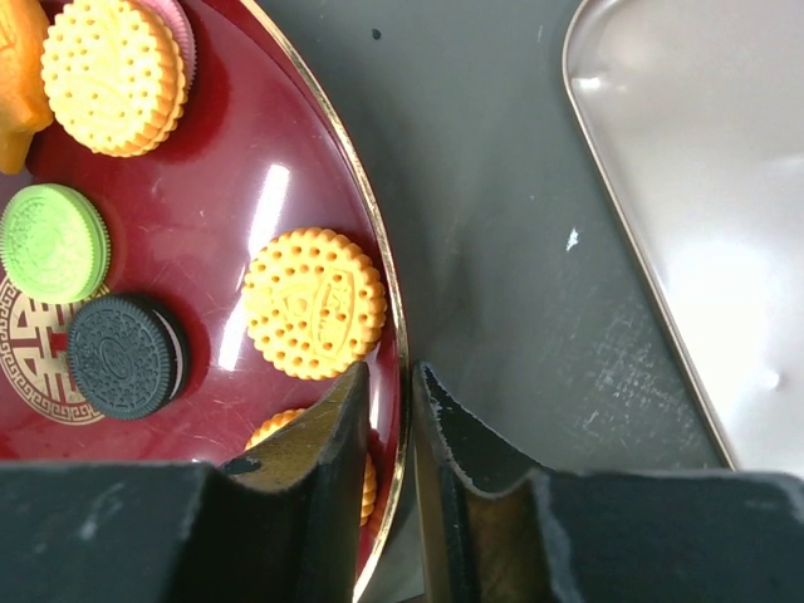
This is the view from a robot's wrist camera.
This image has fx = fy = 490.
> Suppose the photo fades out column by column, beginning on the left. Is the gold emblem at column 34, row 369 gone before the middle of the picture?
yes
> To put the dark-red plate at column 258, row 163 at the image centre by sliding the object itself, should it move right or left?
right
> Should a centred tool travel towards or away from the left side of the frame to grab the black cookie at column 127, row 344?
towards
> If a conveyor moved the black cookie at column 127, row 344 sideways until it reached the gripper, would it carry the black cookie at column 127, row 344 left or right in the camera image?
right
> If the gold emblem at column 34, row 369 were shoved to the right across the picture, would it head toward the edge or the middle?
the middle
